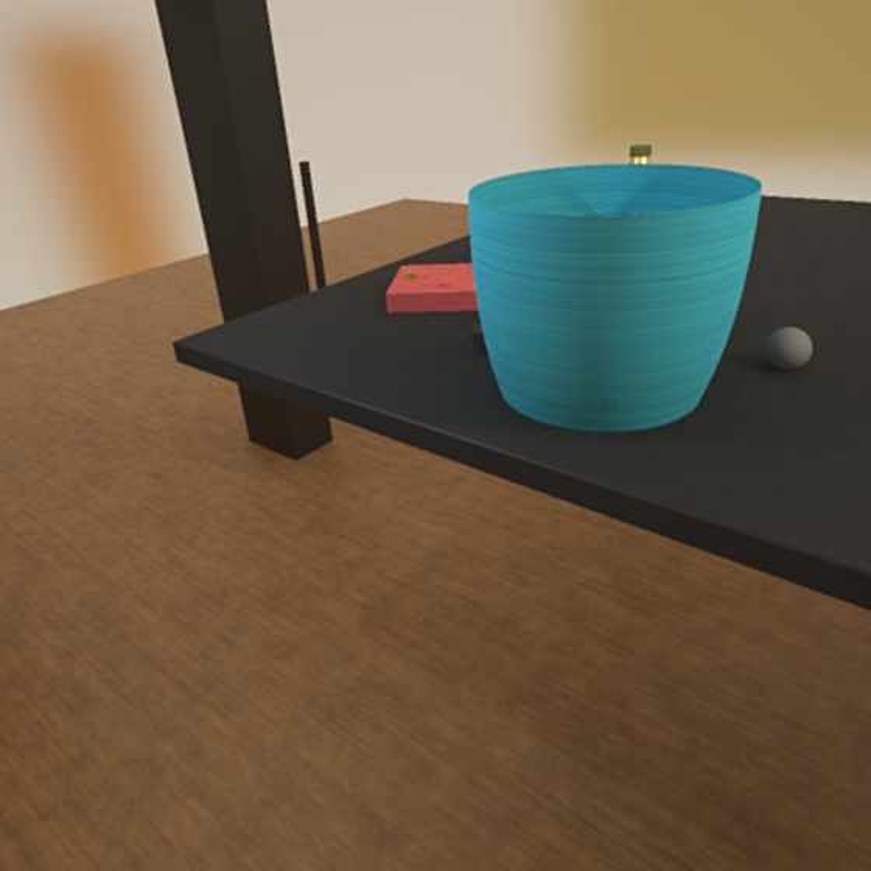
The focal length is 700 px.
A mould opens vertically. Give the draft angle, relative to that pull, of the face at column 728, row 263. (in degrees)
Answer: 2
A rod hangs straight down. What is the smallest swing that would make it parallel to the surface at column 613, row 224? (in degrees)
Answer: 0
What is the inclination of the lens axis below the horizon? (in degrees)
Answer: 29
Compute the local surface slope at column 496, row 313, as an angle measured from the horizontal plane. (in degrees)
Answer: 83
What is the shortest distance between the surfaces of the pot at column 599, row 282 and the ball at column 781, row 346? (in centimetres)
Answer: 6.4
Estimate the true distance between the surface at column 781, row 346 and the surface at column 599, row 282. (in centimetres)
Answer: 26.6
